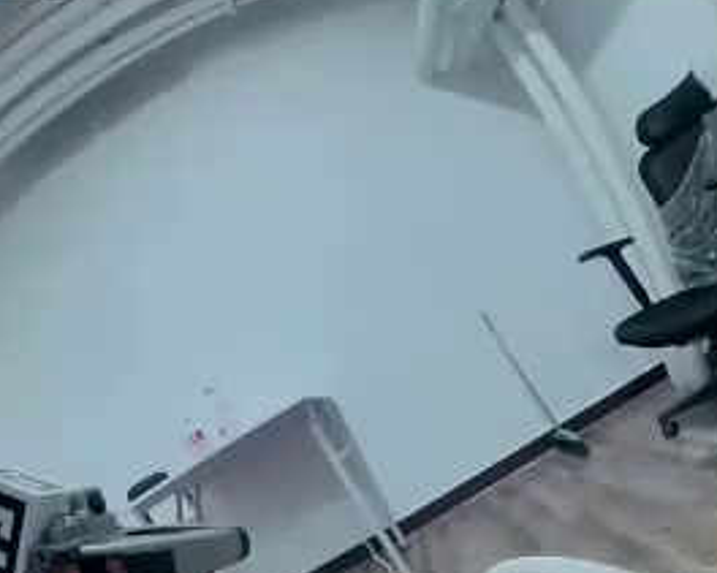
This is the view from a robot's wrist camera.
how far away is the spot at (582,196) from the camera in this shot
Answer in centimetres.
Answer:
approx. 207.4 centimetres
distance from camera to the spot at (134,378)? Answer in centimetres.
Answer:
approx. 196.9 centimetres
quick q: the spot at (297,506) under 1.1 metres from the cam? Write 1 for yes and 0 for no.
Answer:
0
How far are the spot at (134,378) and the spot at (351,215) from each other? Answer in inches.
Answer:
approx. 50.4 inches
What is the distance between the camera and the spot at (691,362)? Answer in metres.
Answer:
approx. 1.365 metres
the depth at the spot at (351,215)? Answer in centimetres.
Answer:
approx. 209.1 centimetres
